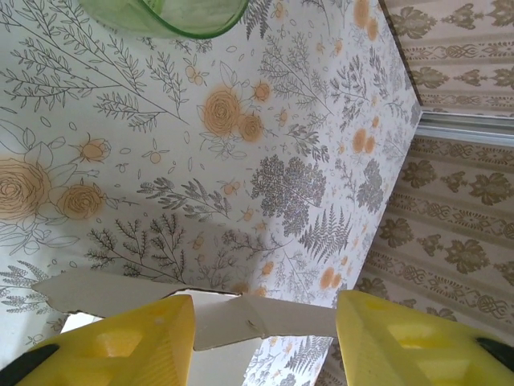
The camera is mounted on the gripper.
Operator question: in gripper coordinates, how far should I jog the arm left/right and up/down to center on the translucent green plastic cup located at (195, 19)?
Left by 3.9 centimetres; up by 8.4 centimetres.
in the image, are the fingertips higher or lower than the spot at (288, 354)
Higher.
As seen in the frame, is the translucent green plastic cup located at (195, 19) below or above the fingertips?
Above.
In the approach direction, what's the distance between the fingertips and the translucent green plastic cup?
13.5 centimetres.
